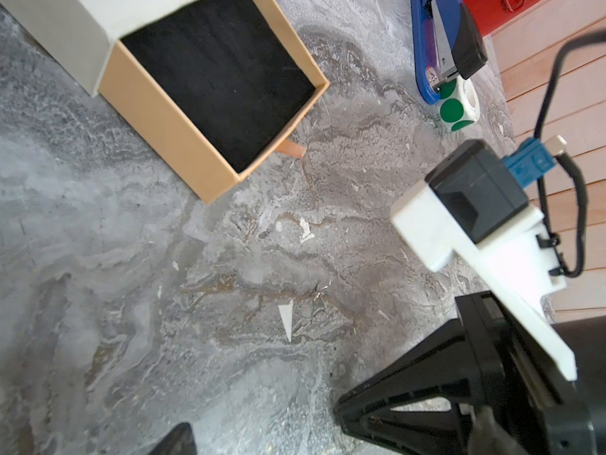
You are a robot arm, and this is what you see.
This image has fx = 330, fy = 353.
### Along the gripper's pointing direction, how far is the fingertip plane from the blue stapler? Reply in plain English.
Roughly 309mm.

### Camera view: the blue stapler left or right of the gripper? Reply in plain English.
My answer: right.

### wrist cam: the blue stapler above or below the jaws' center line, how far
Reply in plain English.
Nudge it 106mm up.

